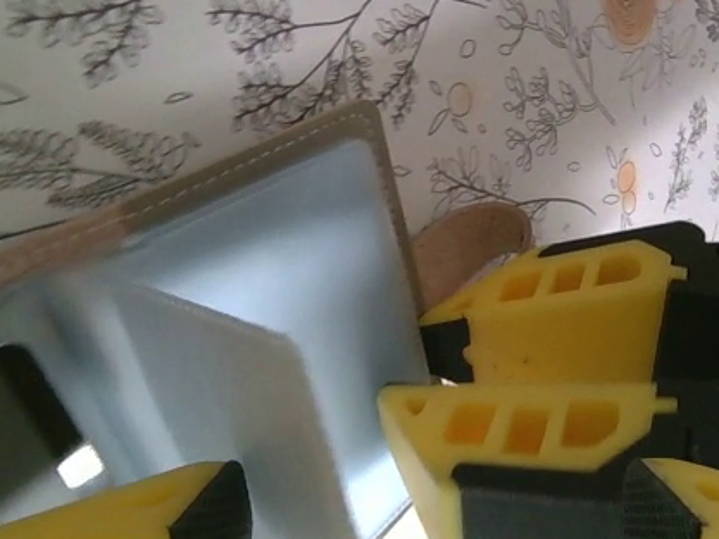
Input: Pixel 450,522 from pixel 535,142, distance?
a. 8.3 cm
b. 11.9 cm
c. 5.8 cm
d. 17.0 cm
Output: b
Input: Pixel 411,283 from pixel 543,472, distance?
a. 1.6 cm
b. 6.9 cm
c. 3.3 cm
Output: b
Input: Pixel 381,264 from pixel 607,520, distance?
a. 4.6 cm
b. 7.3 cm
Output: b
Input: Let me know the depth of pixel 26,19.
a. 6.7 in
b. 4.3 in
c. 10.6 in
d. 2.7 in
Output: b
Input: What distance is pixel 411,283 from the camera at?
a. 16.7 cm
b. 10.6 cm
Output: a
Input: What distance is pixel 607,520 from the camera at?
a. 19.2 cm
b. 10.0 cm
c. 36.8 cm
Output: b
